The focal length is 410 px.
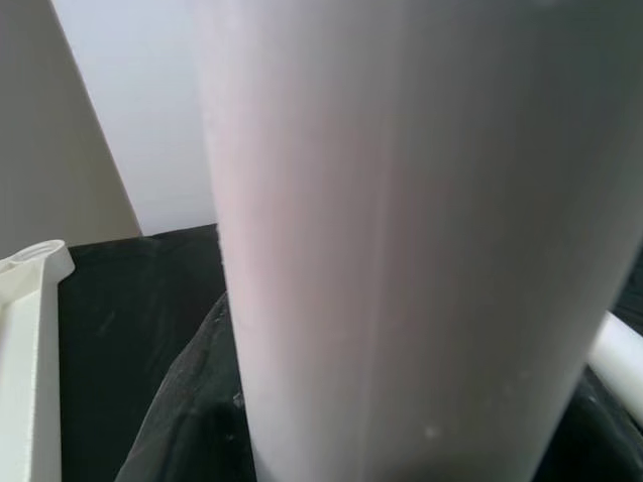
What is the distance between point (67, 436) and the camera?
1.035 ft

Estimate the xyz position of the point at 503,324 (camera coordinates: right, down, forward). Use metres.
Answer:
(0.022, 0.010, 0.050)

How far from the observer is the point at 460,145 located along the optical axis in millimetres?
41

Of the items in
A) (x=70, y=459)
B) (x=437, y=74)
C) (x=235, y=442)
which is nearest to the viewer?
(x=437, y=74)

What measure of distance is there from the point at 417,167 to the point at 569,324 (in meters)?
0.032

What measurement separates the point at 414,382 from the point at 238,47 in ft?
0.148

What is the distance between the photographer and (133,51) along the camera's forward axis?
1.449ft

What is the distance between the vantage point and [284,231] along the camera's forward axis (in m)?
0.049

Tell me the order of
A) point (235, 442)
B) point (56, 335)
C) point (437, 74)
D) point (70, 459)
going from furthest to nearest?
point (56, 335) → point (70, 459) → point (235, 442) → point (437, 74)

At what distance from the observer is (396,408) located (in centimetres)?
5.5

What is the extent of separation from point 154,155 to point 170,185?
0.124ft

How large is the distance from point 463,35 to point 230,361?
0.055 m

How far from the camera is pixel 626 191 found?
0.046 meters

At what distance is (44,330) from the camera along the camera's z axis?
41.1 centimetres

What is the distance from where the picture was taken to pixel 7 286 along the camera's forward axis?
1.486 feet

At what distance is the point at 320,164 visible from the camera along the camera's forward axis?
0.044 meters

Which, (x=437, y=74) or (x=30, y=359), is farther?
(x=30, y=359)

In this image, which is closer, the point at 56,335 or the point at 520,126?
the point at 520,126

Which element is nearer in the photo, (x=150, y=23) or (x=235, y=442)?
(x=235, y=442)

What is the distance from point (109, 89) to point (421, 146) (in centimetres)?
50.9

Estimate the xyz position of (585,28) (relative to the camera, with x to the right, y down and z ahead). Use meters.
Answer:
(0.024, -0.019, 0.036)

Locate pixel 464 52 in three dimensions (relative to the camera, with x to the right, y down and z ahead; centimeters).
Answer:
(1.3, -1.7, 3.7)
